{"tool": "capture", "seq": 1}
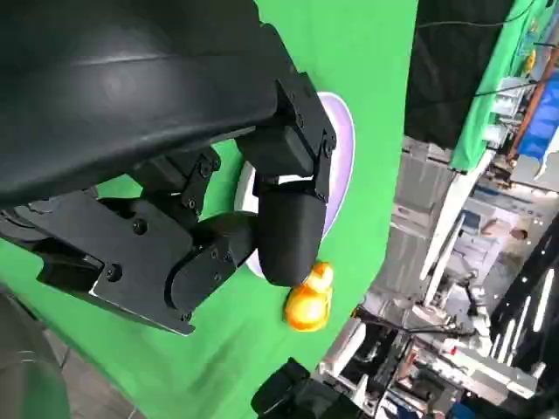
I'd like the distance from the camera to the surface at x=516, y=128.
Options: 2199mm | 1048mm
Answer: 1048mm
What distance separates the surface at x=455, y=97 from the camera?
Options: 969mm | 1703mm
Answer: 969mm
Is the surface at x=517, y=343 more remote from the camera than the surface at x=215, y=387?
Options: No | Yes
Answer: Yes
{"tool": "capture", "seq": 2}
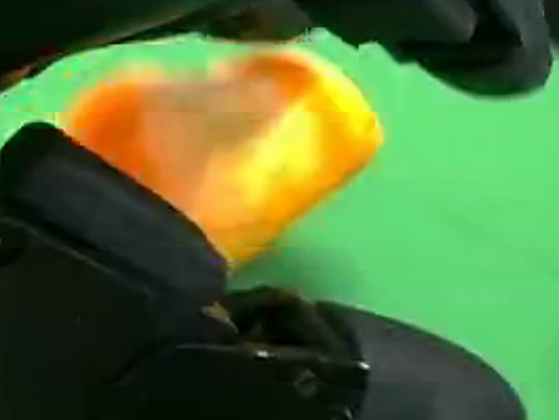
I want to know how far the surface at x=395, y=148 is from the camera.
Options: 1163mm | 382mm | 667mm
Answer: 382mm
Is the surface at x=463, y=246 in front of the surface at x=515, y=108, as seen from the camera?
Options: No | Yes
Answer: Yes
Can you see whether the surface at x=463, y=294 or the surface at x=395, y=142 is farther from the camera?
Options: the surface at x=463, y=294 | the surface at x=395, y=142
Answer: the surface at x=395, y=142
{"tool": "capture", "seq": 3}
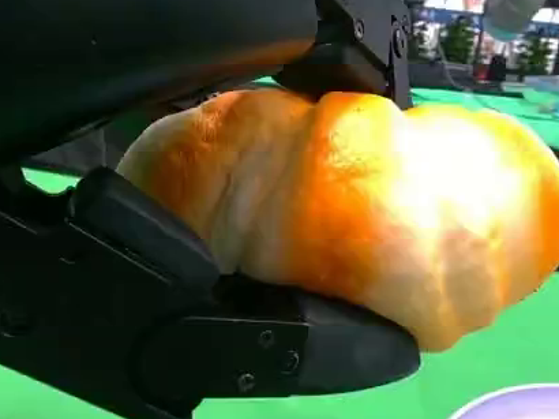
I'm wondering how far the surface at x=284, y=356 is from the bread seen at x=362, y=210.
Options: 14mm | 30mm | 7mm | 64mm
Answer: 30mm
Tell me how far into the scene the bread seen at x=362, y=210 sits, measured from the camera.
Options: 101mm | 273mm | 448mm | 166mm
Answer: 101mm
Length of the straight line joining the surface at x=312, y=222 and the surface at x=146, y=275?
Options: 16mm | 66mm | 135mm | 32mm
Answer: 32mm
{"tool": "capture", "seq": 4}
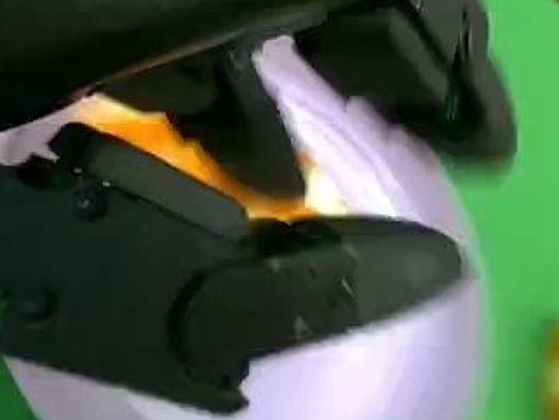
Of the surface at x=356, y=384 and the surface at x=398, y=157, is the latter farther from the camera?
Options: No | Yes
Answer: Yes
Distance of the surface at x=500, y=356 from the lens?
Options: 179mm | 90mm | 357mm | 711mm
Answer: 357mm
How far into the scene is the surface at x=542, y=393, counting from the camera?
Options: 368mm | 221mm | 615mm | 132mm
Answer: 368mm
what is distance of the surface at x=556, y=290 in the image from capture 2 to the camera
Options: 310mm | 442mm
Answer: 310mm
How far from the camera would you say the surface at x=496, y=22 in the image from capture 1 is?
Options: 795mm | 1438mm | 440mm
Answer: 795mm
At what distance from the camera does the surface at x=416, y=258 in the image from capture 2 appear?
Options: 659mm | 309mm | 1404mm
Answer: 309mm
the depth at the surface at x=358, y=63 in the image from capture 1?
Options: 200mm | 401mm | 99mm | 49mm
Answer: 401mm
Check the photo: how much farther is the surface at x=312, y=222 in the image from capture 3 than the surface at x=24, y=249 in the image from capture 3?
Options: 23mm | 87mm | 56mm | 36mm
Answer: 23mm
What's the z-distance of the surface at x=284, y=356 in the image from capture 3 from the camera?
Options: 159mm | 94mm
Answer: 94mm
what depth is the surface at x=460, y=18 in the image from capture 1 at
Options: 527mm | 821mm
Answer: 821mm
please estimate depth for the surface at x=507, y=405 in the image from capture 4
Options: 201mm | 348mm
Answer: 348mm
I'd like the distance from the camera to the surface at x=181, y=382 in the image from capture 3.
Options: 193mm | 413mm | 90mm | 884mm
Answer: 90mm
